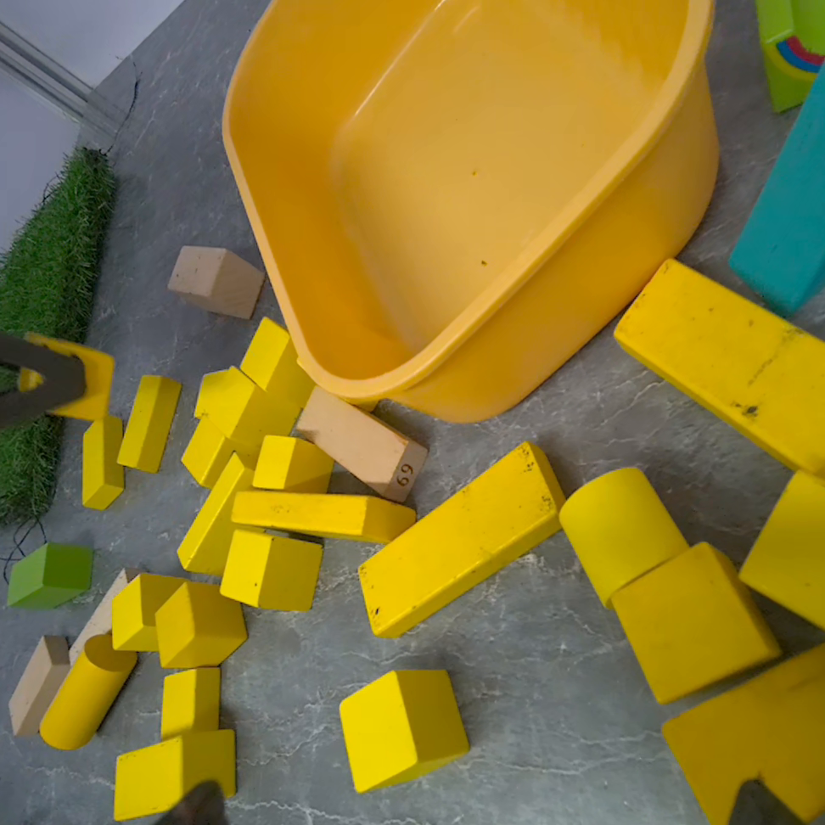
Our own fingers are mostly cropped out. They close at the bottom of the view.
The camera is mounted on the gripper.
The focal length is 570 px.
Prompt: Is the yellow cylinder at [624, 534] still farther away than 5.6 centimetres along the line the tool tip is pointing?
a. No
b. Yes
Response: b

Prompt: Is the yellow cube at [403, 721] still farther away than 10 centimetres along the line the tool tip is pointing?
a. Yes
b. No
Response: b

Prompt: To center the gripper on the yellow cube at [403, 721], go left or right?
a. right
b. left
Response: b

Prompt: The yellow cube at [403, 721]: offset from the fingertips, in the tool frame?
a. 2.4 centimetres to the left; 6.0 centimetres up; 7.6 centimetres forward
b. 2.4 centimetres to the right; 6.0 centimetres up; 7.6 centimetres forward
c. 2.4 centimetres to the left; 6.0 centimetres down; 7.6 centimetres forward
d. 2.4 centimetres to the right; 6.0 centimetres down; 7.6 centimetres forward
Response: c

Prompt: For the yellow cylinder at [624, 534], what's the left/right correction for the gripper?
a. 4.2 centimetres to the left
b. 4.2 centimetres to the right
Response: b

